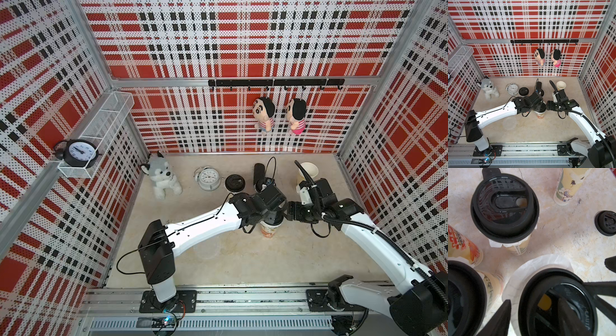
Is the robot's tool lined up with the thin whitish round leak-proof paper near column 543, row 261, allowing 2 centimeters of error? no
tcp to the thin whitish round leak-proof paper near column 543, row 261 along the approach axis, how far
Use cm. 3
